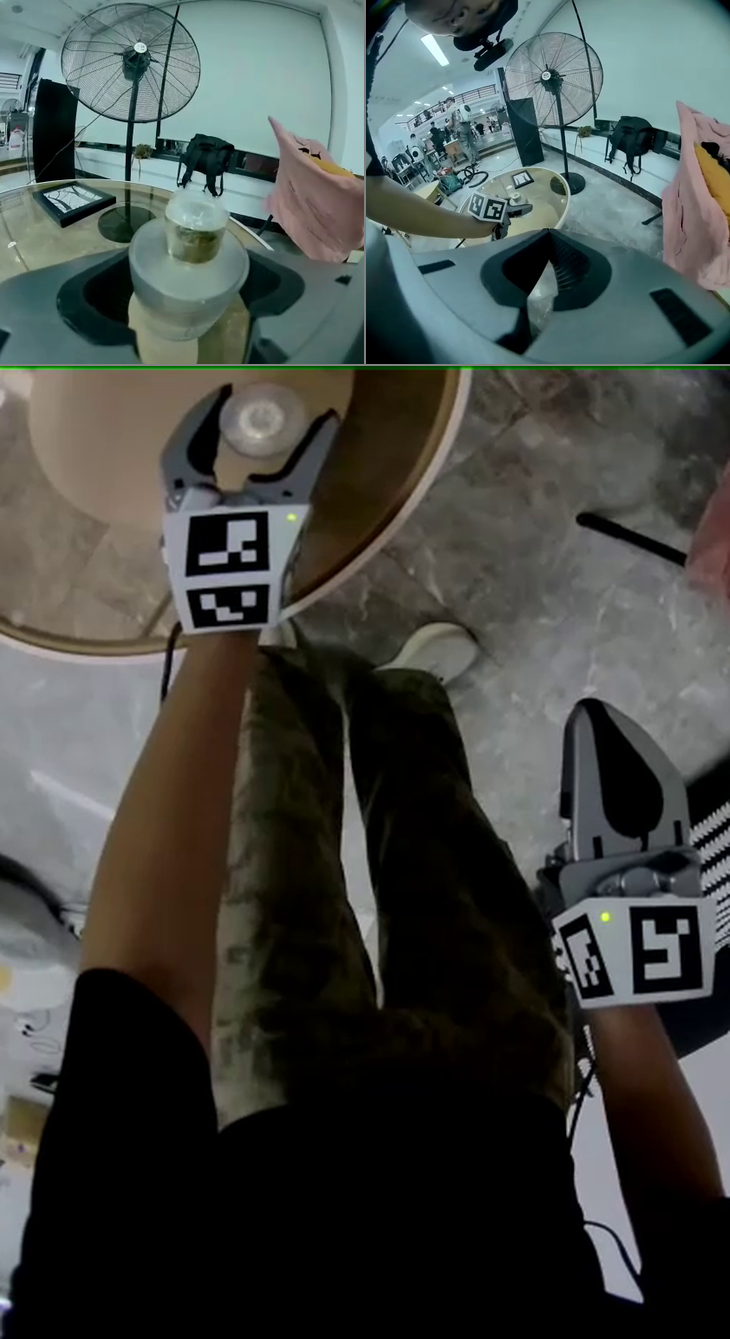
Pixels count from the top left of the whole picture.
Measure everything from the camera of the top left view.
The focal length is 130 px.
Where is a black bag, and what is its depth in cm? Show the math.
Location: (205, 157)
Opposite edges: (181, 157), (227, 170)
Size in the image = sqrt((227 - 181)^2 + (170 - 157)^2) = 48 px
Physical size ≈ 44.0 cm
Depth = focal length * physical size / size in the image = 130 * 44.0 / 48 = 119.2 cm
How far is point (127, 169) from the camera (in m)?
0.799
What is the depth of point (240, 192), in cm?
108.7
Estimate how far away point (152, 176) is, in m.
1.315
